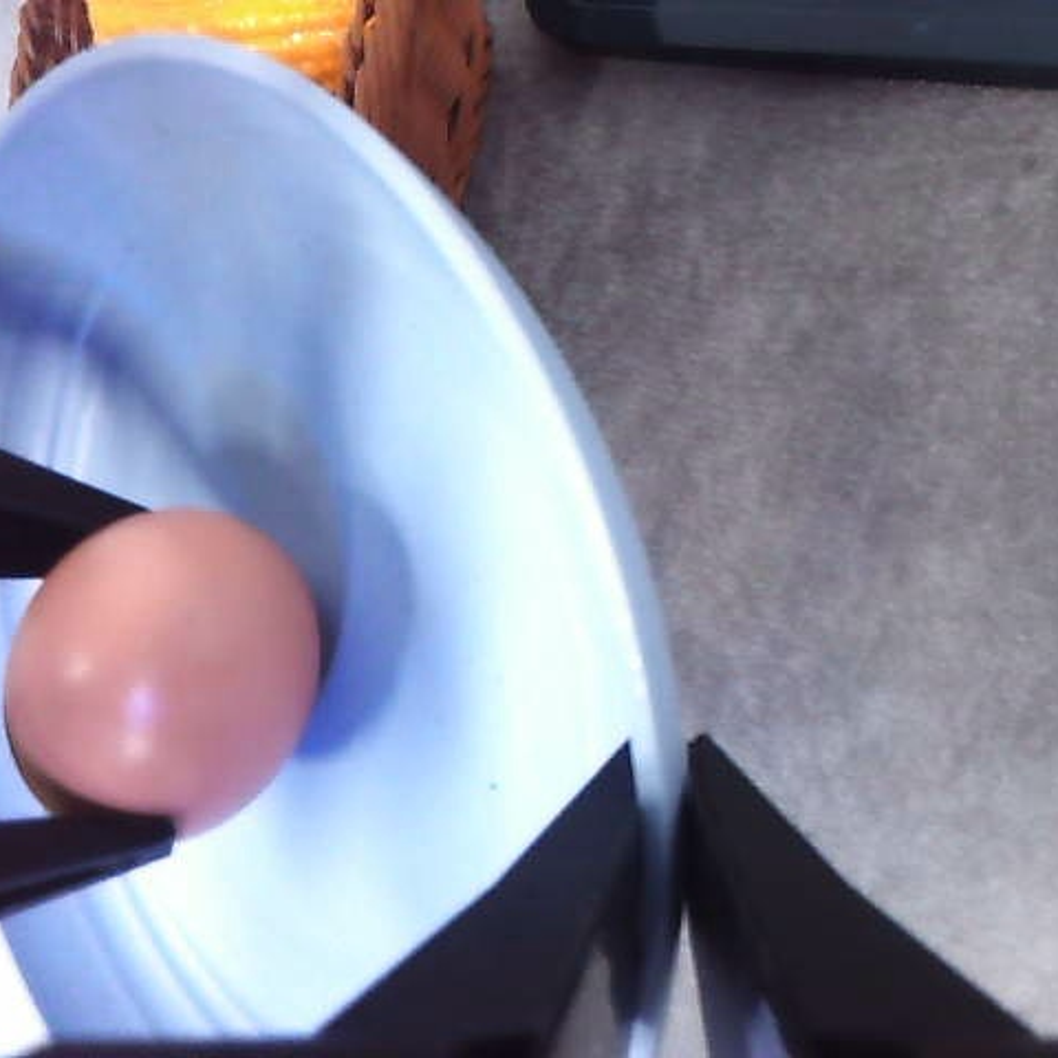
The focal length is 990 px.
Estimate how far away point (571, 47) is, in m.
0.281
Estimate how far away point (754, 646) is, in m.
0.238
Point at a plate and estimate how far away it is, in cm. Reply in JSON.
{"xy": [217, 303], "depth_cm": 17.0}
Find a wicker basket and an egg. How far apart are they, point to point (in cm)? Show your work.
Wicker basket: pixel (417, 54), depth ≈ 25.7 cm
Egg: pixel (164, 655), depth ≈ 15.0 cm
Offset in the image plane ≈ 14.1 cm
Depth offset = 25.7 − 15.0 = 10.7 cm
Straight-line distance = √(offset in the image plane² + depth offset²) = √(14.1² + 10.7²) = 17.7 cm
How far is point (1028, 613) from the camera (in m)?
0.204
